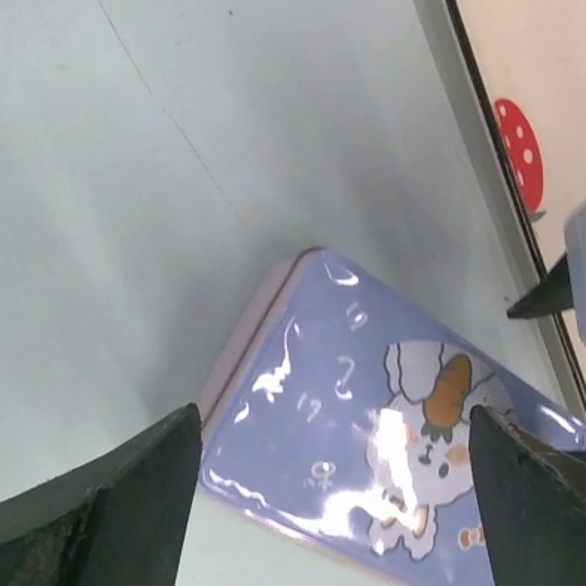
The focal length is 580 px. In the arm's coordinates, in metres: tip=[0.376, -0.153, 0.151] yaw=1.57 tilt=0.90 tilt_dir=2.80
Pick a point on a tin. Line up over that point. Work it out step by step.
Tin: at (363, 493)
Spot straight below the gripper: (244, 381)
Error right in the picture ≈ 0.054 m
Error up in the picture ≈ -0.053 m
Picture right, in the arm's axes = (cos(yaw), sin(yaw)) = (cos(1.57), sin(1.57)) = (0.001, 1.000)
Picture up, in the arm's axes = (-sin(yaw), cos(yaw)) = (-1.000, 0.001)
Move = error right × picture right + error up × picture up = 0.054 × (0.001, 1.000) + (-0.053) × (-1.000, 0.001) = (0.053, 0.054) m
Target = tip + move = (0.376, -0.153) + (0.053, 0.054) = (0.429, -0.099) m
Distance to move = √(0.053² + 0.054²) = 0.076 m
Lined up to begin with (within 0.02 m)? 0.076 ≥ 0.02, so no
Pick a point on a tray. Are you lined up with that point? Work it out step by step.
Tray: at (558, 61)
Spot straight below the gripper: (244, 381)
Error right in the picture ≈ 0.202 m
Error up in the picture ≈ 0.179 m
Picture right, in the arm's axes = (cos(yaw), sin(yaw)) = (cos(1.57), sin(1.57)) = (0.001, 1.000)
Picture up, in the arm's axes = (-sin(yaw), cos(yaw)) = (-1.000, 0.001)
Move = error right × picture right + error up × picture up = 0.202 × (0.001, 1.000) + 0.179 × (-1.000, 0.001) = (-0.179, 0.202) m
Target = tip + move = (0.376, -0.153) + (-0.179, 0.202) = (0.197, 0.049) m
Distance to move = √((-0.179)² + 0.202²) = 0.270 m
Lined up (within 0.02 m)? 0.270 ≥ 0.02, so no
